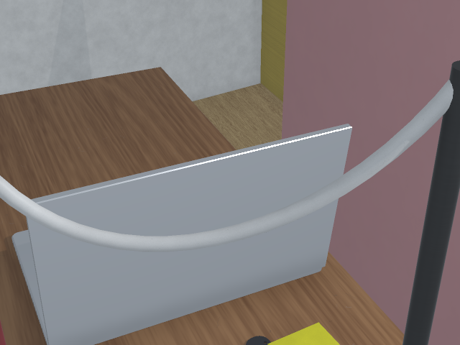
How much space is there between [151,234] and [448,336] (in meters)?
0.725

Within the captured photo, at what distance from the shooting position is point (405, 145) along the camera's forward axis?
448 mm

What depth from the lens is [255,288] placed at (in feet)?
2.762

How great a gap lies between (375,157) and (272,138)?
2.568 meters

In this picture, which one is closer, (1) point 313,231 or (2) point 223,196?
(2) point 223,196

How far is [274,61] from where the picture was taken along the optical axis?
3.296 m

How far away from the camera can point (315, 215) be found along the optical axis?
0.809 m

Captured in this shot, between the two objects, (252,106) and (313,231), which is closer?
(313,231)

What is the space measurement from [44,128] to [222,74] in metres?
2.197

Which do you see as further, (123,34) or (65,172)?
(123,34)

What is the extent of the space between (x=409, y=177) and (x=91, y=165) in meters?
0.548

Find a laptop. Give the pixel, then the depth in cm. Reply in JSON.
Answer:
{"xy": [180, 203], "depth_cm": 70.2}

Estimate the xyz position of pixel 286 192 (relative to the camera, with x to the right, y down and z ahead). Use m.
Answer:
(0.062, 0.022, 0.761)

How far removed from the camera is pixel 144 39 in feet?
9.979

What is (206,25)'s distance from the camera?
3179mm

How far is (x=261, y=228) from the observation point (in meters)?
0.490

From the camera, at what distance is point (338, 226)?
4.938 feet

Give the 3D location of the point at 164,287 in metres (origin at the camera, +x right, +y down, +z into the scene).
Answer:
(-0.072, 0.126, 0.767)
